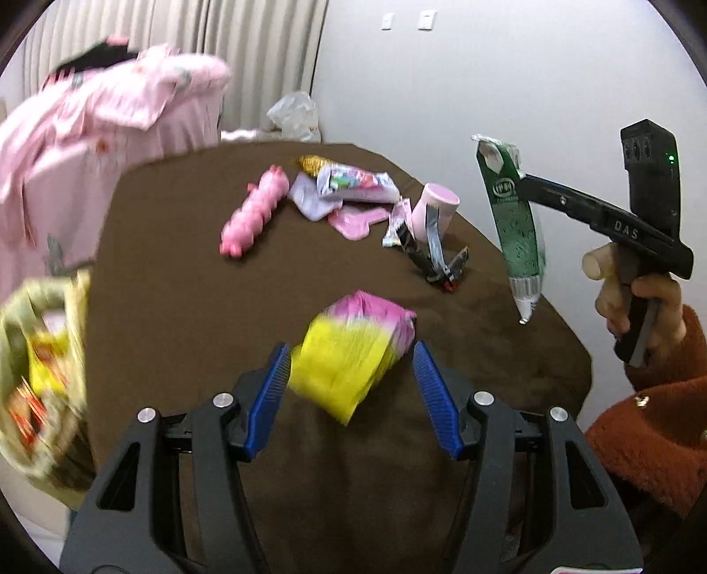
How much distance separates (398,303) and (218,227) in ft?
0.673

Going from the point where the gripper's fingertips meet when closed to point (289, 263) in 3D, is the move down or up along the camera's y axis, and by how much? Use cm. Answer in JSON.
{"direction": "up", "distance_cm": 5.3}

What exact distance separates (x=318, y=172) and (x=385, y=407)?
0.320 meters

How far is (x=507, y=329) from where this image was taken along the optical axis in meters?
0.268

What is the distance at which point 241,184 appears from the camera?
0.336m

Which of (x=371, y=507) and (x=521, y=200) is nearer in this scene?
(x=371, y=507)

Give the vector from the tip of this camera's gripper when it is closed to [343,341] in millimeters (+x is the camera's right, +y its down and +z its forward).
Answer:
(-4, -1, 23)

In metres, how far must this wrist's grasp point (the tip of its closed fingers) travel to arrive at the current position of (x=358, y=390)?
0.028

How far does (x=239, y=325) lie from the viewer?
0.196 m

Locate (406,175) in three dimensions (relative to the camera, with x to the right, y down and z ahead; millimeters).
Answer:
(116, -220, 521)

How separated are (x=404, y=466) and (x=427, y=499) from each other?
32 millimetres

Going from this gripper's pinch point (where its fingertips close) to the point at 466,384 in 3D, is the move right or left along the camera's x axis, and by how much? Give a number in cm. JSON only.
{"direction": "right", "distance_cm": 4.1}

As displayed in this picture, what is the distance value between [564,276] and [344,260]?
567 mm

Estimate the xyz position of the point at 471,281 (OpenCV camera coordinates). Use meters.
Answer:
(0.150, -0.002, 0.315)

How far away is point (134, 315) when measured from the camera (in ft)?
0.559

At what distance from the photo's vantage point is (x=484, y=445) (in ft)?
0.182

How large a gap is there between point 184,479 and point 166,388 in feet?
0.211

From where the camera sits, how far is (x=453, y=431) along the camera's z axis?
0.219 ft

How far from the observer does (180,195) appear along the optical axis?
290 millimetres

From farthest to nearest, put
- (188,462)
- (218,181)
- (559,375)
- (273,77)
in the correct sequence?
(273,77) → (218,181) → (559,375) → (188,462)

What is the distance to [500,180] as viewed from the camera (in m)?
0.177

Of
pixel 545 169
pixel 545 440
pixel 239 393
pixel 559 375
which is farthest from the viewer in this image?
pixel 545 169

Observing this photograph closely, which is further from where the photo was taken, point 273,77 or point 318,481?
point 273,77

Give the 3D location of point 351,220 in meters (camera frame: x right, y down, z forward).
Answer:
(0.001, -0.077, 0.332)

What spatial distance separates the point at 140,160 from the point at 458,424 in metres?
0.560

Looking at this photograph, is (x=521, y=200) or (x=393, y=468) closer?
(x=393, y=468)

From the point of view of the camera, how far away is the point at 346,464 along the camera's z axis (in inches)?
5.68
